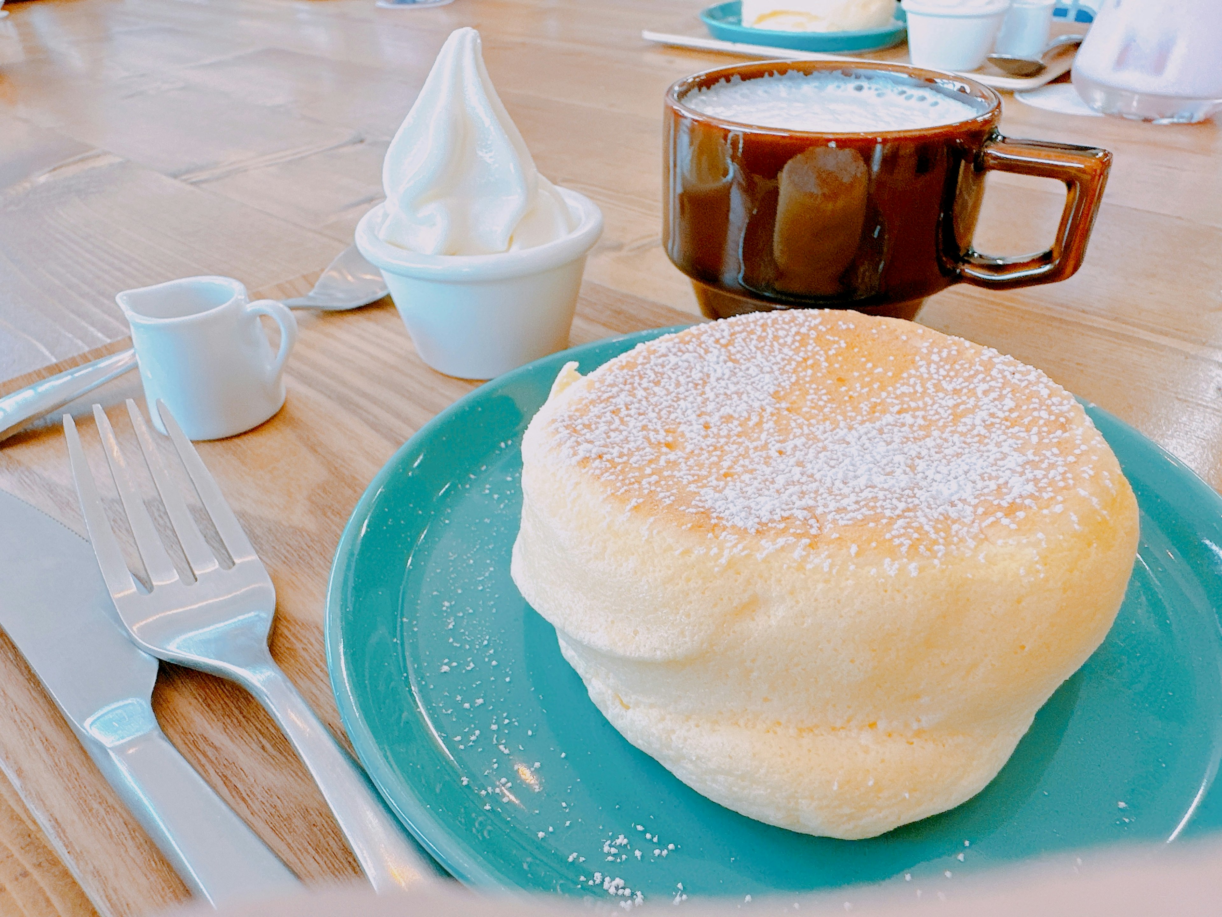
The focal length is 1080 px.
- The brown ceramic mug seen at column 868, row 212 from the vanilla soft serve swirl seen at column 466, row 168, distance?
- They're about 113 millimetres apart.
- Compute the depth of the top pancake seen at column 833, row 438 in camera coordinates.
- Somewhere near 208 millimetres.
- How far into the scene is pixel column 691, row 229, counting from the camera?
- About 285 millimetres from the camera.
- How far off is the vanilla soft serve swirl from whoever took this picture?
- Somewhere near 303 millimetres.
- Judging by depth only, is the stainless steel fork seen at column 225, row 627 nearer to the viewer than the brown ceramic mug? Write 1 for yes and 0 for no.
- 1
